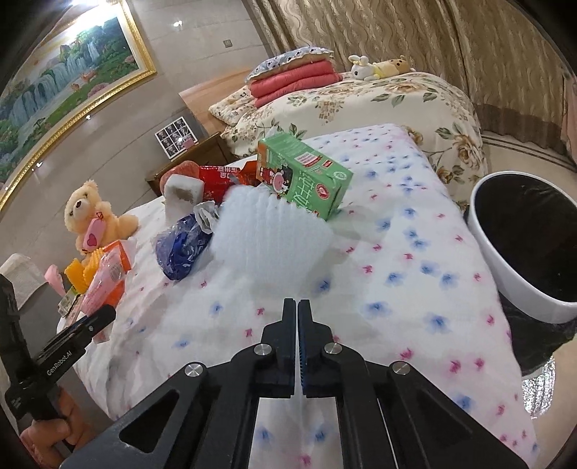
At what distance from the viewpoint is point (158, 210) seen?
476mm

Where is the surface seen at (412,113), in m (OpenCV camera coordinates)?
(0.445, -0.501, 0.631)

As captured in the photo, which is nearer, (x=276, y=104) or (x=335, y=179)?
(x=335, y=179)

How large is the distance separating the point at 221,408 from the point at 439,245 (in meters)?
0.164

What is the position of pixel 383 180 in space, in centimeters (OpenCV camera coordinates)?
(9.7, -7.2, 21.7)

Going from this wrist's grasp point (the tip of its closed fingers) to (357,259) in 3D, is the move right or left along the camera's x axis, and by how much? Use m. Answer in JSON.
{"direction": "right", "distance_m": 0.047}

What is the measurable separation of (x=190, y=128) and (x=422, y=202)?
67.04 inches

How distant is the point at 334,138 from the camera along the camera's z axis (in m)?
0.363

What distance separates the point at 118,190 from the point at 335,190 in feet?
5.549

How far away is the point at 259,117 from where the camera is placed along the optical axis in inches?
45.18

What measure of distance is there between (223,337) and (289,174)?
0.145 metres

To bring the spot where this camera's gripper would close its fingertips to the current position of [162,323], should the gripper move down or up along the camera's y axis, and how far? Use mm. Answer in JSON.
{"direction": "down", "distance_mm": 39}

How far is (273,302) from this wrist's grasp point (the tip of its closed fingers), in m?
0.034

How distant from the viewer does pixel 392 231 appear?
16.7 cm

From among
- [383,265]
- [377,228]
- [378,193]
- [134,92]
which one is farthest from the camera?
[134,92]

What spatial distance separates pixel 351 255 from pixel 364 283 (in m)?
0.028

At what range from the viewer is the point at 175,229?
0.217 metres

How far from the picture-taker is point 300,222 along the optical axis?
136 millimetres

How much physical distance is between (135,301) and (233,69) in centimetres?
221.4

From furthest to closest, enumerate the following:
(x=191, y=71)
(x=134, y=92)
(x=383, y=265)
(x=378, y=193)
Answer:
(x=191, y=71), (x=134, y=92), (x=378, y=193), (x=383, y=265)

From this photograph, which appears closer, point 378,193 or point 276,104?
point 378,193

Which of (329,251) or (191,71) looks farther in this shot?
(191,71)

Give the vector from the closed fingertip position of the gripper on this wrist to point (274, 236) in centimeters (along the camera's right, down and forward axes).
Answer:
(-1.2, -4.4, 0.5)

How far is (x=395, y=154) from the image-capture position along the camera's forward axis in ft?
0.809

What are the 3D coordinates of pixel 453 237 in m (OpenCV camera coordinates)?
(0.122, -0.008, 0.137)

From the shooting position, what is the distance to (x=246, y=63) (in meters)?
1.603

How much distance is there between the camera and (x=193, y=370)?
2.39 inches
